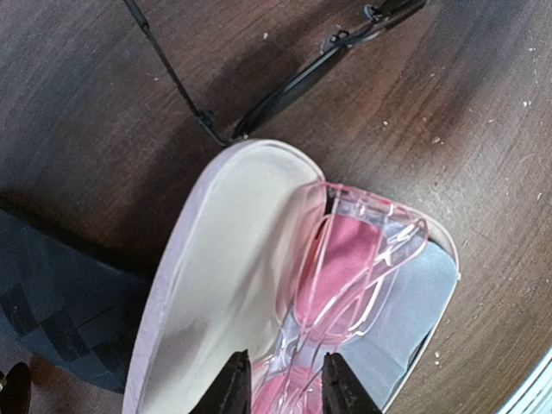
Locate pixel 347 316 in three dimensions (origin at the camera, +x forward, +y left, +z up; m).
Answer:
(0.103, -0.024, -0.038)

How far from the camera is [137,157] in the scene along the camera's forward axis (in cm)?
12.1

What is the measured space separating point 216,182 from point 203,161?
0.172 feet

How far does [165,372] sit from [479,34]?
0.236 metres

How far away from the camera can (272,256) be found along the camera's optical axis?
0.340 feet

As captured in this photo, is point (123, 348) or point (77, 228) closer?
point (123, 348)

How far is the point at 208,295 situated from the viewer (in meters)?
0.087

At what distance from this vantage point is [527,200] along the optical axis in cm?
14.1

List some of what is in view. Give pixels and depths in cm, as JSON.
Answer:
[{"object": "black case", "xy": [60, 310], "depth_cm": 9.0}, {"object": "translucent pink-red sunglasses", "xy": [354, 259], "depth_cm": 10.2}, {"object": "open pink case", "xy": [233, 250], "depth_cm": 9.0}]

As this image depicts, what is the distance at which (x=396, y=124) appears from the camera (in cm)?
12.9

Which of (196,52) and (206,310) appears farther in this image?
(196,52)

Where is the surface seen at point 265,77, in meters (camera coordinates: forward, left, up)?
(0.122, 0.008, 0.063)

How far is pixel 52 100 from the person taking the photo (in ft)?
0.370

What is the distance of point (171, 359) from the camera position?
0.082 m

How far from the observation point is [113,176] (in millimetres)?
121

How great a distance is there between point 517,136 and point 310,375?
180 millimetres

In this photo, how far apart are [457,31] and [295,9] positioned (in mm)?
97
